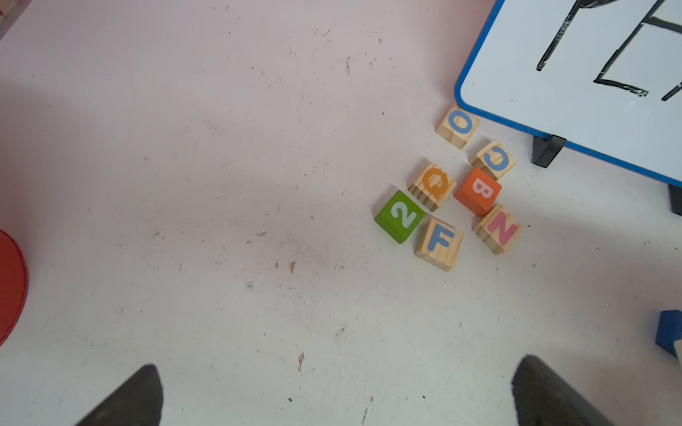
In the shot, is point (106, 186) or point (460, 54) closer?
point (106, 186)

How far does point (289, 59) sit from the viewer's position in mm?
332

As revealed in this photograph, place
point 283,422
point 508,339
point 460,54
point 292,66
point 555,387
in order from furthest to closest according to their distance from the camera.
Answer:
1. point 460,54
2. point 292,66
3. point 508,339
4. point 283,422
5. point 555,387

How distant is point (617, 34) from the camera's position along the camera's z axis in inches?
10.81

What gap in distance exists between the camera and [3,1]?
0.337 metres

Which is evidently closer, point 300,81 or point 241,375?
point 241,375

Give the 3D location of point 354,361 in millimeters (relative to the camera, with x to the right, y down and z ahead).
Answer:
(9, 102, 258)

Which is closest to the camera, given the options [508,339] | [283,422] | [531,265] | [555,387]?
[555,387]

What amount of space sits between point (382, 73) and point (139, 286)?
0.287 meters

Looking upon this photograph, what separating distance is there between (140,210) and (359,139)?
19.6 centimetres

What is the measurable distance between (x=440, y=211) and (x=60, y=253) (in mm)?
305

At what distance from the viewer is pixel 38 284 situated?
23.2 cm

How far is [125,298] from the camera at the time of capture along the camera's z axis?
241 mm

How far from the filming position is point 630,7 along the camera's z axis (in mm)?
262

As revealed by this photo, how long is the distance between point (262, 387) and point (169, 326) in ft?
0.254

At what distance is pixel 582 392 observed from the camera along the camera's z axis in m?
0.283

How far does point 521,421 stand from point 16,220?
12.91 inches

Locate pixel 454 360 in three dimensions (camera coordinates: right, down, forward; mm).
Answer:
(86, 105, 272)

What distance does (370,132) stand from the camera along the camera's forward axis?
12.69 inches

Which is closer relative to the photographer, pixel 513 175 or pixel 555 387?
pixel 555 387

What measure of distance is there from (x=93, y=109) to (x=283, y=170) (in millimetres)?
171

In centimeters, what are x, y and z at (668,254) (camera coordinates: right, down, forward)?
(31.1, 3.6, 34.1)

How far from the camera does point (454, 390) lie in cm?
26.6
